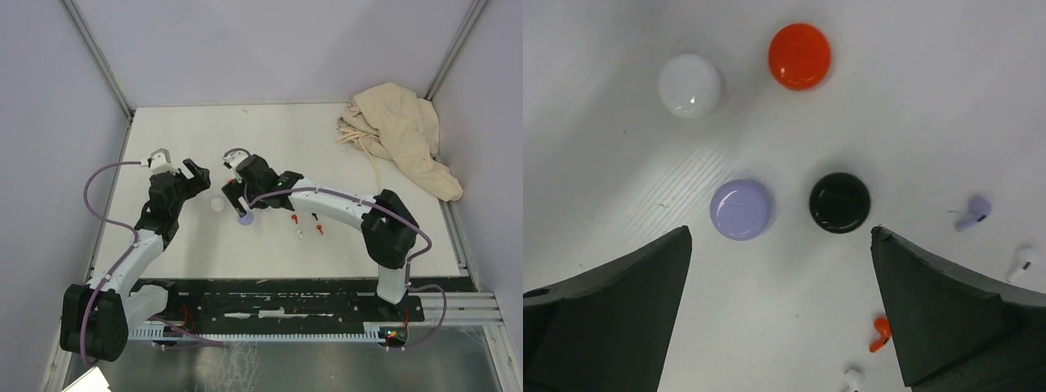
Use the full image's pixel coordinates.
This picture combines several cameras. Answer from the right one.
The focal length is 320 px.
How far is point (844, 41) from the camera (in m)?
0.255
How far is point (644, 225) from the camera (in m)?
0.271
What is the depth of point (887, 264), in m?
0.127
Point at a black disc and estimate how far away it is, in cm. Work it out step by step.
Position in the image: (841, 201)
Opposite edges: (809, 202), (870, 202)
Size in the image = 870 − 809 = 61 px
Physical size ≈ 4.7 cm
Depth = focal length × physical size / size in the image = 320 × 4.7 / 61 = 24.7 cm
